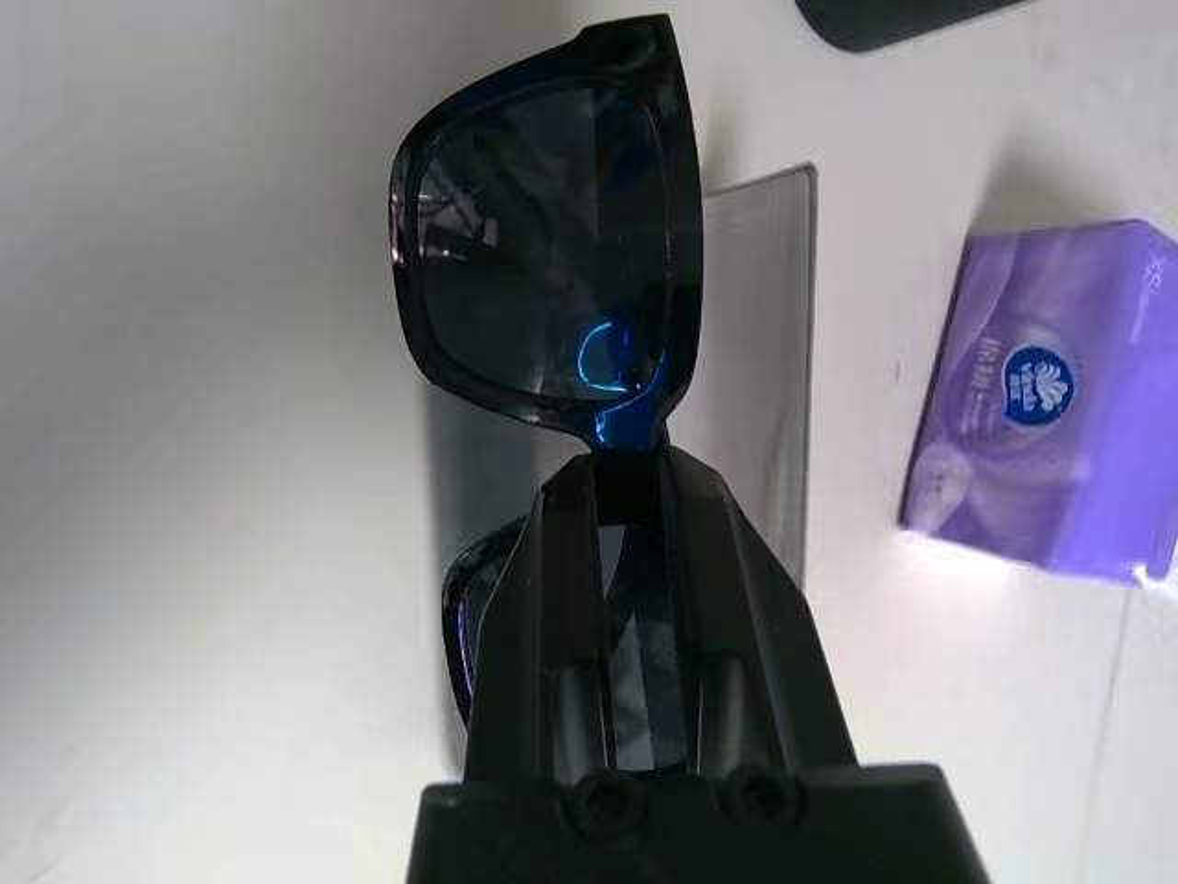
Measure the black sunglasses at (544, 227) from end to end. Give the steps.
True size ≈ 6.1 cm
Edges: (537, 54), (554, 429)
Size in pixels = √((554 - 537)² + (429 - 54)²) = 375 px
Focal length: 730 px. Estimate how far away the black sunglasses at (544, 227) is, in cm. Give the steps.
Distance from the camera = focal length · true size / size in pixels = 730 · 6.1 / 375 = 11.9 cm
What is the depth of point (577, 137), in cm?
11.6
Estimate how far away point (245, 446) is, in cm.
17.2
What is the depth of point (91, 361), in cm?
15.5
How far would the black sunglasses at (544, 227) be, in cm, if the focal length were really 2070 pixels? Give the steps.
Distance from the camera = focal length · true size / size in pixels = 2070 · 6.1 / 375 = 33.7 cm
